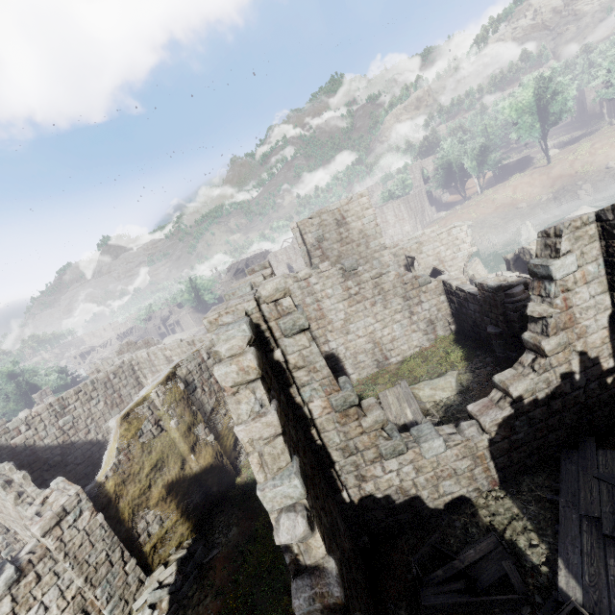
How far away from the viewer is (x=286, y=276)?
16.5 meters

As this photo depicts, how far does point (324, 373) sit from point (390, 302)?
10.5m

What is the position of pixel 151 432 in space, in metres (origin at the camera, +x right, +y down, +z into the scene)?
(-6.22, 5.00, 12.26)

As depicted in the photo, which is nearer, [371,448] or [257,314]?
[257,314]

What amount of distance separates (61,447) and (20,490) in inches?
308

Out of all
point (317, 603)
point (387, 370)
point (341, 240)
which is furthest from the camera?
point (341, 240)

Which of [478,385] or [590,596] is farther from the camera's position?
[478,385]

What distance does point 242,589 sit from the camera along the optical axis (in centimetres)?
966

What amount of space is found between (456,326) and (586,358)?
9329mm

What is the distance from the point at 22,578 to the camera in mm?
8531

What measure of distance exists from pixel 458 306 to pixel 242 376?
14.5m

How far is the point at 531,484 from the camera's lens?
8.55m

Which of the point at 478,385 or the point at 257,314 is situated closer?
the point at 257,314

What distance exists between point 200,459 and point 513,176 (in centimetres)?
6175

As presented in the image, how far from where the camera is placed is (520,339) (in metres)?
12.5

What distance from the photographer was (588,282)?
26.1 ft

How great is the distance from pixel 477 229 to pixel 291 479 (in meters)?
48.3

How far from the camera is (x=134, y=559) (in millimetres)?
10641

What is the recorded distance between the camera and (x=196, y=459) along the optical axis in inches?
525

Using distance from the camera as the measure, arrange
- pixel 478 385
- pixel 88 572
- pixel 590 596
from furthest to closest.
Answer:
pixel 478 385
pixel 88 572
pixel 590 596

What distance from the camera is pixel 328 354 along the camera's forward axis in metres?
17.5

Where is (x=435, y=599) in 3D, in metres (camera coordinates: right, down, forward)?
(2.93, 6.66, 7.03)

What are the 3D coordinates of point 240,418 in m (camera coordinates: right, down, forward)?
(-1.16, 1.94, 5.36)
